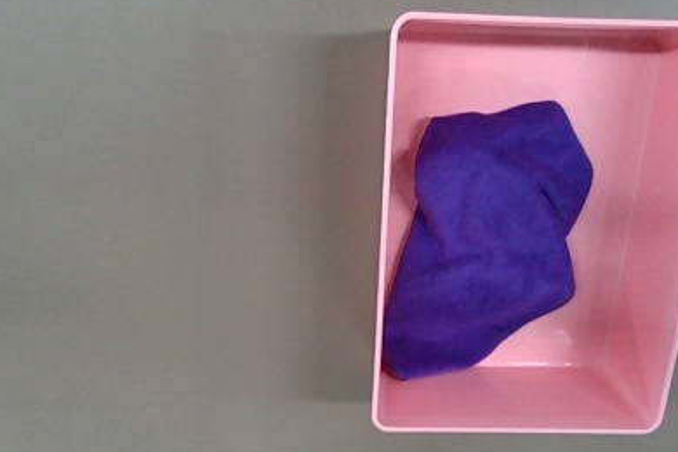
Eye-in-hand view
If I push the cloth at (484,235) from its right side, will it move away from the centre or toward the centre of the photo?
toward the centre
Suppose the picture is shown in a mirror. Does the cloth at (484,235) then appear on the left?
yes
